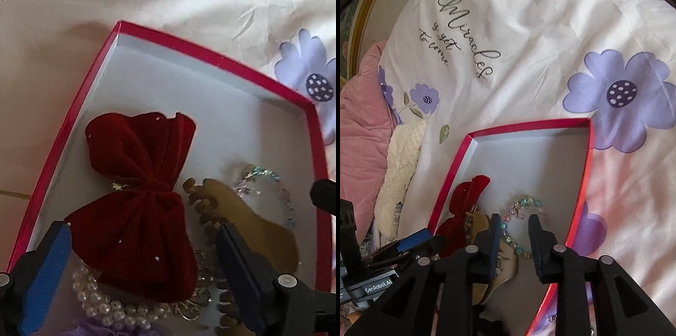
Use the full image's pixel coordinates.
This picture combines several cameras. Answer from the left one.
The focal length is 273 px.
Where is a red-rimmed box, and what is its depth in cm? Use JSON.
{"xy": [200, 52], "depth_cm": 22.6}
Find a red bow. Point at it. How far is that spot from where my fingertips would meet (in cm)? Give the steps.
Where the fingertips would meet: pixel (143, 228), depth ≈ 13.1 cm
Red bow: pixel (140, 206), depth ≈ 14.6 cm
Ahead = object depth − fingertip depth = 14.6 − 13.1 = 1.5 cm
Right of the fingertips ≈ -0.2 cm
Down from the fingertips ≈ -0.8 cm
Total distance = √(ahead² + right² + down²) = √(1.5² + (-0.2)² + (-0.8)²) = 1.7 cm
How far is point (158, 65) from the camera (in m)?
0.230
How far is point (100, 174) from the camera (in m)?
0.174
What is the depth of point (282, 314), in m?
0.061
